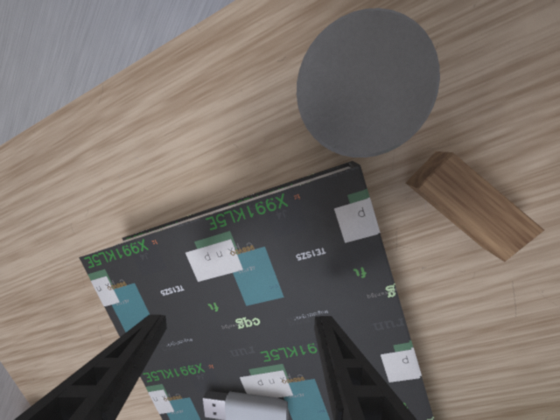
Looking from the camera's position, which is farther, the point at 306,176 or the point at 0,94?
the point at 0,94

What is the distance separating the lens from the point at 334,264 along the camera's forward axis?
0.110m

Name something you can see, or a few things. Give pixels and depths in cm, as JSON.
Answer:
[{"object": "cylinder", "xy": [367, 82], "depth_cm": 6.2}, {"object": "block", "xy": [473, 205], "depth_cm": 10.7}, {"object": "plug", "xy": [243, 406], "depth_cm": 12.6}, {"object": "book", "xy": [262, 297], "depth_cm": 11.9}]

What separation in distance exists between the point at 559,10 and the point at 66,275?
0.935 ft

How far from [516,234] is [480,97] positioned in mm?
60

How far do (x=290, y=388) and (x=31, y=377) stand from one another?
215 millimetres

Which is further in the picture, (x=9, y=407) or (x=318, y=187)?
(x=9, y=407)

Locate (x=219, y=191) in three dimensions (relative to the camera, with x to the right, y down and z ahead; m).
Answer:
(-0.033, -0.010, 0.142)

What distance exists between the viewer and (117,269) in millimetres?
128

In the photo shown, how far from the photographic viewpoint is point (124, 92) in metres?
0.138

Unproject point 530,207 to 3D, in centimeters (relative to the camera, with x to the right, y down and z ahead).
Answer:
(11.4, -0.1, 12.0)

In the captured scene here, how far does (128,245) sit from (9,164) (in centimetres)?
10.9

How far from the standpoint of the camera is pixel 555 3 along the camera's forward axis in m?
0.102

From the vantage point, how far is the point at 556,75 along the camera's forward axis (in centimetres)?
10.7

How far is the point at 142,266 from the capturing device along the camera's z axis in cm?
12.5

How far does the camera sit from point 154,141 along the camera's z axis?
0.141 m

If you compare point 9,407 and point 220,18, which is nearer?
point 220,18

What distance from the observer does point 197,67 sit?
5.07 inches
